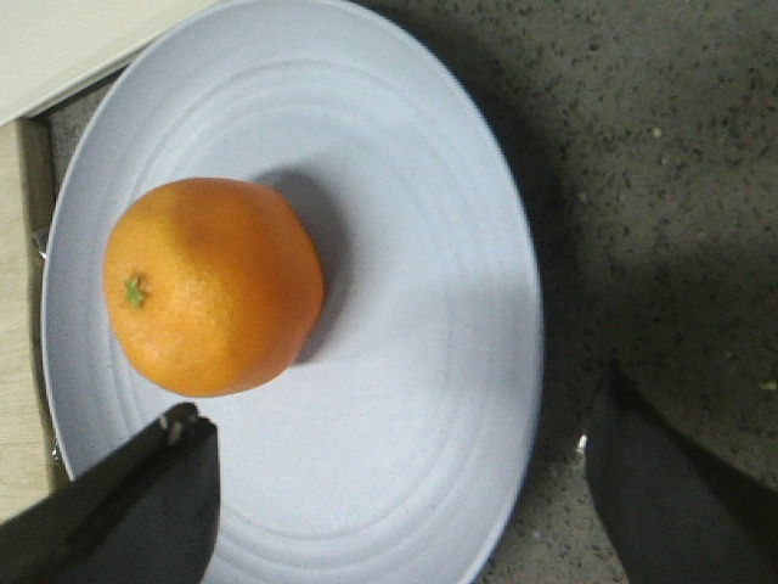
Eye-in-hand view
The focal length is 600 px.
What's the vertical misalignment between the gripper heading and the orange, seen in the wrist cam? Tell me briefly. -> Estimate: 9 mm up.
Does the ray from the fingers go within 50 mm of the plate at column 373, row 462? (yes/no) -> no
Looking at the image, is the orange situated on the gripper's left or right? Tell me briefly. -> Confirmed: left.
